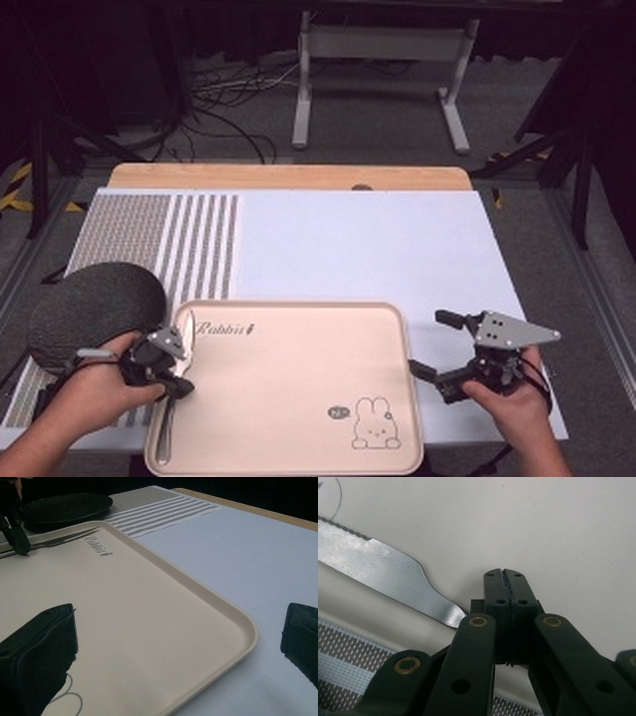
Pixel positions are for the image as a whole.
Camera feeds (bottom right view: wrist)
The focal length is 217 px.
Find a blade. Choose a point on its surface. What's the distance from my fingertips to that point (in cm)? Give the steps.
Where the fingertips would meet: at (496, 587), depth ~ 10.8 cm
Blade: at (365, 560), depth ~ 9.9 cm
Ahead = object depth - fingertip depth = 9.9 - 10.8 = -0.9 cm
Right of the fingertips ~ -6.1 cm
Down from the fingertips ~ -1.2 cm
Total distance = sqrt(ahead**2 + right**2 + down**2) = sqrt((-0.9)**2 + (-6.1)**2 + (-1.2)**2) = 6.3 cm
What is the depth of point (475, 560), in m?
0.11
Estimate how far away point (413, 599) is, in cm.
10.2
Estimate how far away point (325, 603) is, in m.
0.09
